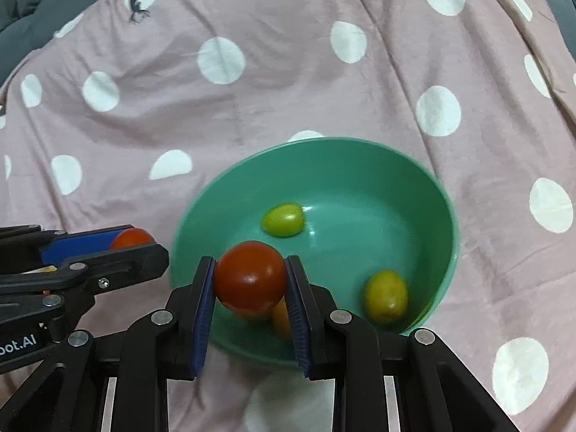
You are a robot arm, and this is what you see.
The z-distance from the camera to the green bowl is 0.25 metres.
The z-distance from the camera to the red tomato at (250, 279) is 0.10 metres.
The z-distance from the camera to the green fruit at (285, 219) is 0.27 metres.
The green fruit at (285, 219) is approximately 0.04 metres in width.
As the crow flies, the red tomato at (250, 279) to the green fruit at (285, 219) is 0.17 metres.
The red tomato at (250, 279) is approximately 0.03 metres in width.
